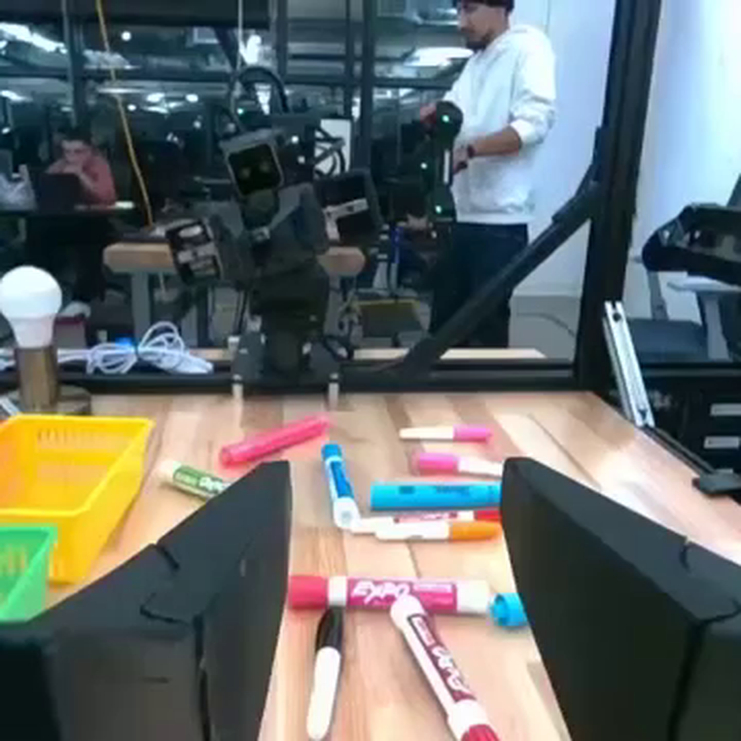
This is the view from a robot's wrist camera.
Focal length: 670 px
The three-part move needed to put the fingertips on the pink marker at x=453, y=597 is 5.4 cm to the right, 19.9 cm down and 22.5 cm forward.
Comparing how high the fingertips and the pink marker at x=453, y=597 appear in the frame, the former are higher.
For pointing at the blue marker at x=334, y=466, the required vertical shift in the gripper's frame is down.
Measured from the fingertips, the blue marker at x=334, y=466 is 43.4 cm away.
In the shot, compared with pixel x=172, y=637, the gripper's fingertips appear higher.
